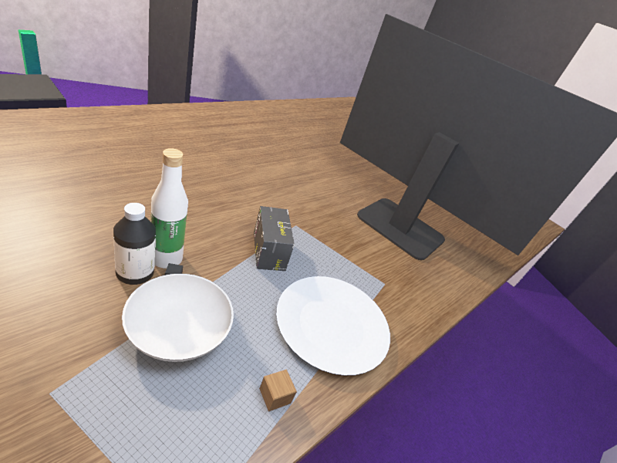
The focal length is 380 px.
Operator: Depth ordering question: the cube @ (278, 390) in front of the monitor @ (468, 140) relative to the camera? Answer in JSON.
Robot: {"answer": true}
Operator: Check the photo: how much farther is point (180, 53) than the bowl @ (177, 317) (metres)? Answer in JSON.
Robot: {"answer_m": 1.579}
Operator: distance from camera to the plate @ (333, 326) (metres)? Answer in JSON.
Robot: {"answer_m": 0.719}
